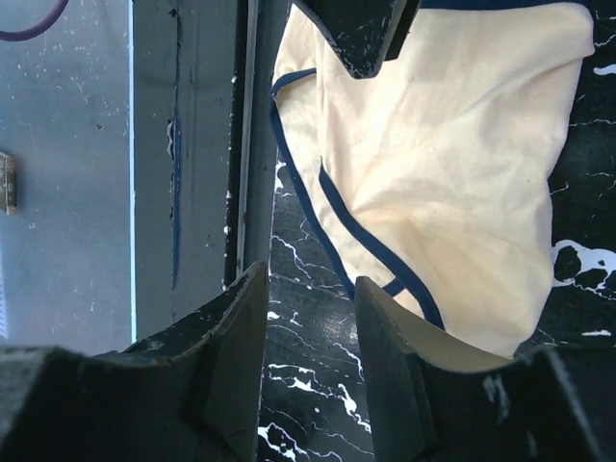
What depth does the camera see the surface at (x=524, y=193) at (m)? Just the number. 0.167
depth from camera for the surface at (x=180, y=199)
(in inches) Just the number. 12.7
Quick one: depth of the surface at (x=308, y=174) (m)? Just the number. 0.254
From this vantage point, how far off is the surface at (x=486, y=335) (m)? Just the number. 0.196
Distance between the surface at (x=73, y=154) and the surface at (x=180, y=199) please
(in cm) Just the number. 17.8
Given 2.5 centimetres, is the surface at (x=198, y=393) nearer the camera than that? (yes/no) No
